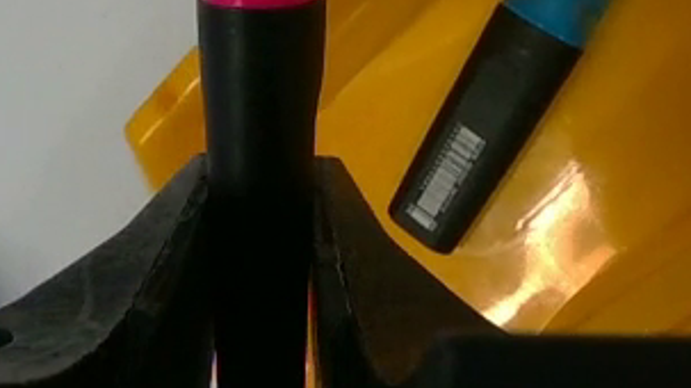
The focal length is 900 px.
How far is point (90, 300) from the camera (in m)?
0.087
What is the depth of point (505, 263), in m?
0.264
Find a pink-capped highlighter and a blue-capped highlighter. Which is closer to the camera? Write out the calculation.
Pink-capped highlighter: at (263, 5), depth ~ 10.8 cm
Blue-capped highlighter: at (532, 44), depth ~ 24.5 cm
Comparison: 10.8 < 24.5
Answer: pink-capped highlighter
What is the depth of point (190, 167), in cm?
13.6
